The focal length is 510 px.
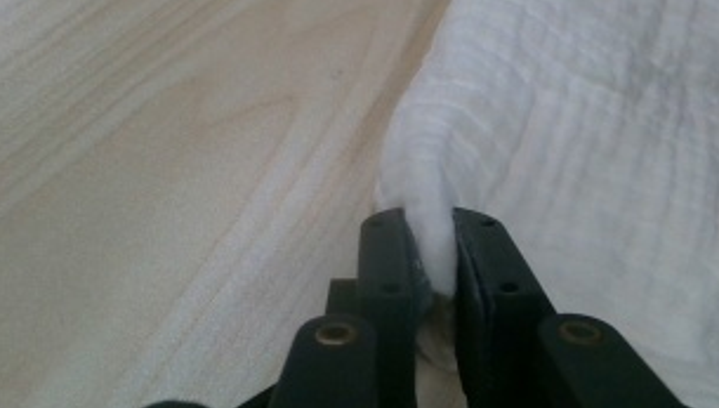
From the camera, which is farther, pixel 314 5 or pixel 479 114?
pixel 314 5

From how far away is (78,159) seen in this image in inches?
4.53

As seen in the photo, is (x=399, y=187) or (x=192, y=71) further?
(x=192, y=71)

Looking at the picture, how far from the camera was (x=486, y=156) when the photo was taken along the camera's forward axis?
0.108 meters

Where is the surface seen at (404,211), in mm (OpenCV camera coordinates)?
(9, 1, 96)

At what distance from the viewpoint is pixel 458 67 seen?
118 mm

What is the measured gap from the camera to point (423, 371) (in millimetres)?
90

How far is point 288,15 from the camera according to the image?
0.145m

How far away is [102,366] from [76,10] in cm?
9.1

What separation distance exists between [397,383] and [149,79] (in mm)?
97

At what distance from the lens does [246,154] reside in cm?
12.2

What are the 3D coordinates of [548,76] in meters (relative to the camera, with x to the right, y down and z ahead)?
(0.048, -0.032, 0.128)

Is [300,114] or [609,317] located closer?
[609,317]

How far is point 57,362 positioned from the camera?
0.096 meters

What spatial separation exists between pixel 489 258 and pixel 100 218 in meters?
0.081

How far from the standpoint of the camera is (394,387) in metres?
0.074

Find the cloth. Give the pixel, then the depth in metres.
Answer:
[658, 135], 0.129 metres
